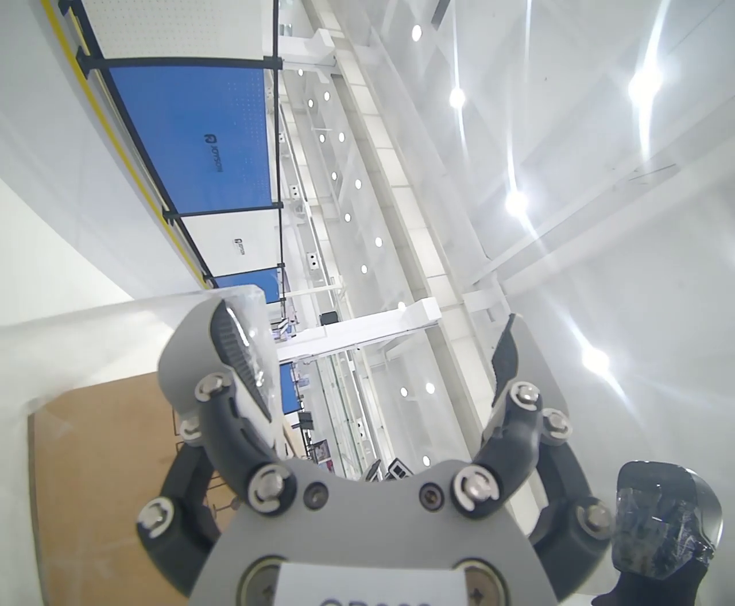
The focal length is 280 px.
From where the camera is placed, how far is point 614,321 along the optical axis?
377.0 centimetres

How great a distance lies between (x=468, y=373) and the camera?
533.7 cm

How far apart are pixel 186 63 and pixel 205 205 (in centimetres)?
132.7

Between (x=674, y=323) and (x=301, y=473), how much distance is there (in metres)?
4.901

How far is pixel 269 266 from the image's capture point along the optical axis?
406.9 cm

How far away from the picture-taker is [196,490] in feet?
0.245

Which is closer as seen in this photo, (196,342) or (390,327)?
(196,342)

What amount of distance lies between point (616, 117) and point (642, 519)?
458.6cm

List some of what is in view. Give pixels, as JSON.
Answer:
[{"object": "clear strip", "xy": [143, 321]}]

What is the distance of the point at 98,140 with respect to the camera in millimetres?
1595

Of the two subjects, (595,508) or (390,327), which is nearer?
(595,508)

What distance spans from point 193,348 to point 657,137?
4792 mm

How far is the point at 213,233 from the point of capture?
3.115 metres

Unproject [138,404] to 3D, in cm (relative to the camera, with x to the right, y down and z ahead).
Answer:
(-18.3, 7.9, 20.3)

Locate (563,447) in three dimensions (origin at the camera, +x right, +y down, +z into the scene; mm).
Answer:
(54, 42, 76)

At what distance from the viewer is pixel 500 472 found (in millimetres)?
63

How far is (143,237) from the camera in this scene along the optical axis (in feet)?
6.988

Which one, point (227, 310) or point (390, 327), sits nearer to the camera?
point (227, 310)
